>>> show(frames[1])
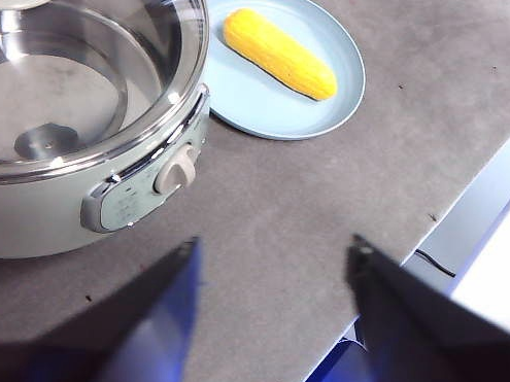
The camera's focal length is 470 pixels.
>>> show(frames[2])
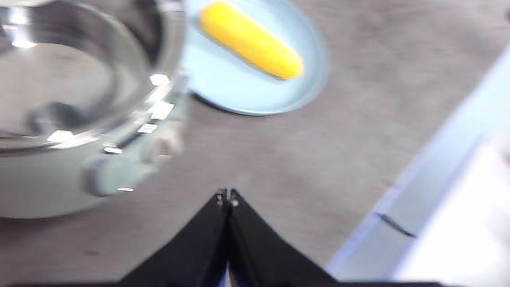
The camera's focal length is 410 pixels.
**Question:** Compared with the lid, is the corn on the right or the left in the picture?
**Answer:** right

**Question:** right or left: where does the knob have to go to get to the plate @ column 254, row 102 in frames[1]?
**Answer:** right

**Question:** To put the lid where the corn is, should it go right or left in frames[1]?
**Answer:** right

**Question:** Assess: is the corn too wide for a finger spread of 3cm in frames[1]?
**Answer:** Yes.

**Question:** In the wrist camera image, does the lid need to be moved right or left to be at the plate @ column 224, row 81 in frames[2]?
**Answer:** right

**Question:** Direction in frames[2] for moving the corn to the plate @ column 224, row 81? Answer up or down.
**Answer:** down

